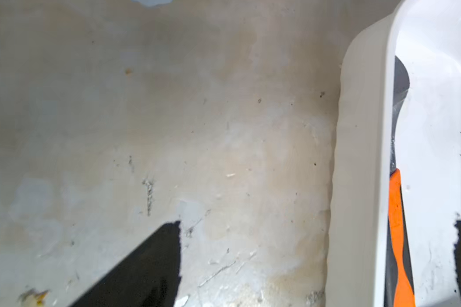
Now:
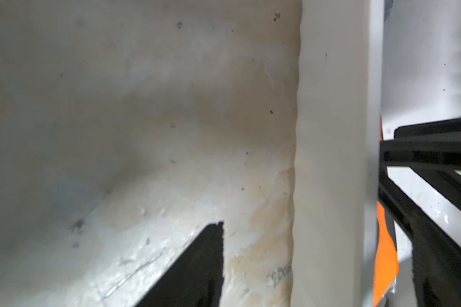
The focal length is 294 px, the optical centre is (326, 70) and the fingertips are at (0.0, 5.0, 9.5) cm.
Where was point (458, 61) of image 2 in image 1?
out of view
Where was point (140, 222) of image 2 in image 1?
[225, 235]
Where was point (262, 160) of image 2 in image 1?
[306, 200]
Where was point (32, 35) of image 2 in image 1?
[180, 107]
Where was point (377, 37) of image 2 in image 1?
[389, 120]
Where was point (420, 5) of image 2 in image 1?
[438, 85]
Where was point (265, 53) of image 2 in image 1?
[313, 120]
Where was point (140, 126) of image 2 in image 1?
[230, 168]
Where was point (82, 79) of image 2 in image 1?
[202, 134]
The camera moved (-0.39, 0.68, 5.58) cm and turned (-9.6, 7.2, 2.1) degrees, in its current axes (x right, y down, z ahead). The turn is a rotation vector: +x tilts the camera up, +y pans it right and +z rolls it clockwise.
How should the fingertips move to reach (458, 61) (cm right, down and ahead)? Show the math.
In image 1: out of view, so can't triangulate
Depth by eye ≈ 20.5 cm
Right of the camera = (x − centre x) × depth / focal length = (458 − 326) × 20.5 / 294 = 9.2 cm
Down from the camera = (y − centre y) × depth / focal length = (61 − 70) × 20.5 / 294 = -0.6 cm
Offset = (right, down, depth) − fingertips = (9.2, -0.6, 20.5) − (0.0, 5.0, 9.5) = (9.2, -5.6, 11.0) cm
Between the fingers? no
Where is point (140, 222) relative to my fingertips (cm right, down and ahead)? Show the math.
In image 1: (225, 235)
Lens distortion: small
With the camera's turn undone = (225, 235) rotated by (9.6, -7.2, -2.1) degrees = (197, 186)
Shift in x = 197 − 140 = 57 px
Pixels from centre = 197 − 326 = -129 px
Depth = (focal length × move right − pixels from centre × move ahead) / shift = (294 × (-0.39) − (-129) × 5.58) / 57 = (-114.66 − (-719.82)) / 57 = 605.16 / 57 = 10.6 cm
Right of the camera ≈ -6.7 cm
Down from the camera ≈ 5.1 cm
Offset = (right, down, depth) − fingertips = (-6.7, 5.1, 10.6) − (0.0, 5.0, 9.5) = (-6.7, 0.1, 1.1) cm
Between the fingers? no
